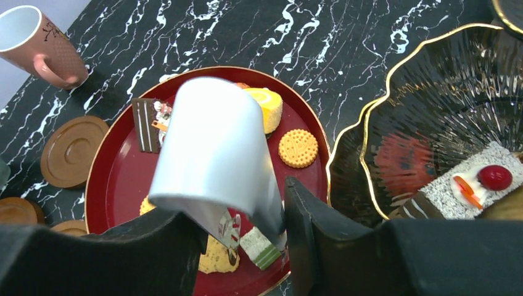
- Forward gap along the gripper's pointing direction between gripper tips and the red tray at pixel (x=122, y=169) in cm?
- About 13.2 cm.
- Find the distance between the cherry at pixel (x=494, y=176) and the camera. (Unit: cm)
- About 13.5 cm.
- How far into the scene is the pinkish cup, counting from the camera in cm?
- About 35.1 cm.
